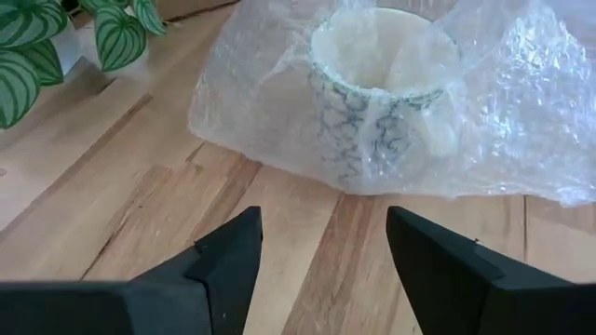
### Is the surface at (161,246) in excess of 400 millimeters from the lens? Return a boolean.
false

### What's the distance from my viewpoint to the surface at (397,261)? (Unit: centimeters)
I'd say 9.8 centimeters.

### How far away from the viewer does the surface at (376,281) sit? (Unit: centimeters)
I'd estimate 19.8 centimeters.

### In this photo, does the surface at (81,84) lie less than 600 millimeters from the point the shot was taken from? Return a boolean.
true

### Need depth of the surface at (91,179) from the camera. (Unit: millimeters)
That's 246 millimeters.

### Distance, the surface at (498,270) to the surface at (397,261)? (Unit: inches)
Somewhere around 1.5 inches.

